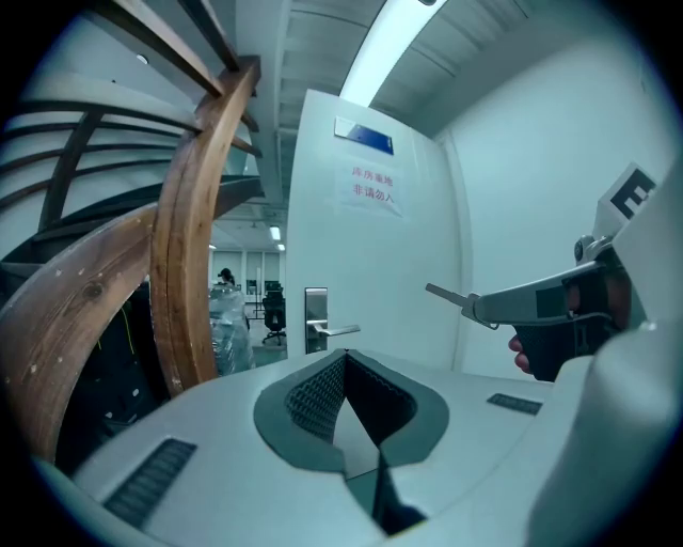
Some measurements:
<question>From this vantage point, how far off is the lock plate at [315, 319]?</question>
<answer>Approx. 0.48 m</answer>
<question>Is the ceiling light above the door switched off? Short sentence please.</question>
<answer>No, the ceiling light is on.</answer>
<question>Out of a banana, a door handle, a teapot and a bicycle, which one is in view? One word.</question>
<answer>Handle</answer>
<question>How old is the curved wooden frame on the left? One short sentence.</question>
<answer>I can't tell its age from a photo.</answer>
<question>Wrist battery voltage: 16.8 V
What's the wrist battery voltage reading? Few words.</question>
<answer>16.8 V</answer>
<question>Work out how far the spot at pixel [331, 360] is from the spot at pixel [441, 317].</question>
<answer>Approx. 0.79 m</answer>
